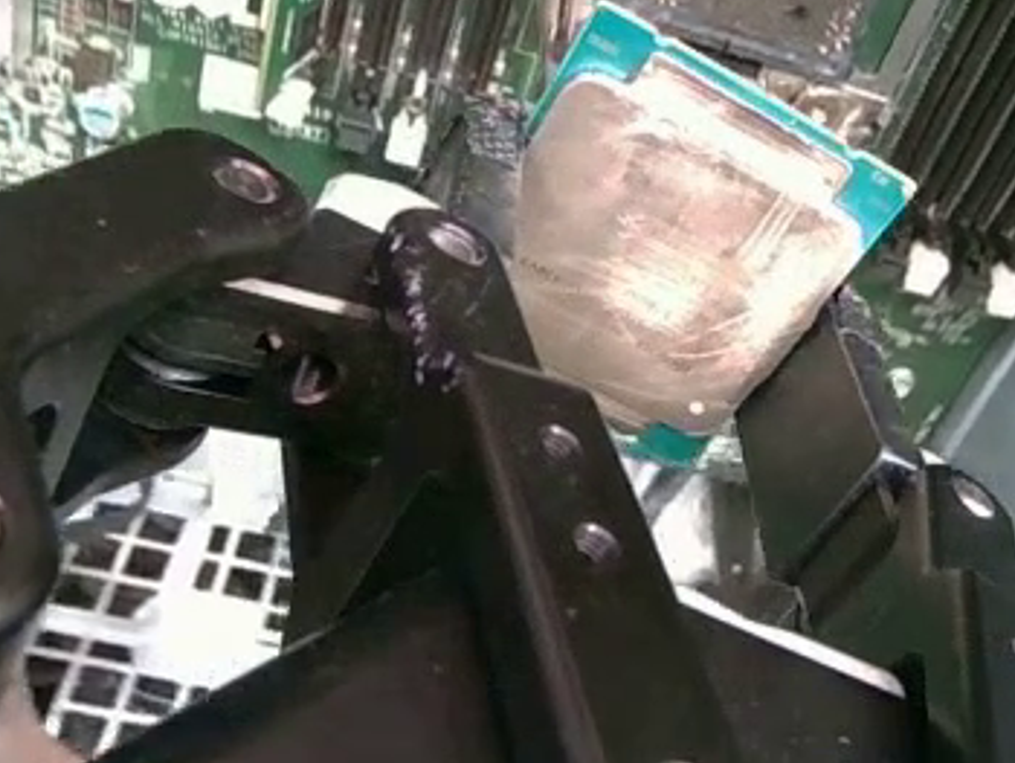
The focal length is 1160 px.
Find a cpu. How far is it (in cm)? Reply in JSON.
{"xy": [691, 248], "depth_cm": 14.1}
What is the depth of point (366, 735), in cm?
6.5
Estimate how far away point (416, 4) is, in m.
0.227
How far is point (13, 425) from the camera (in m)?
0.069
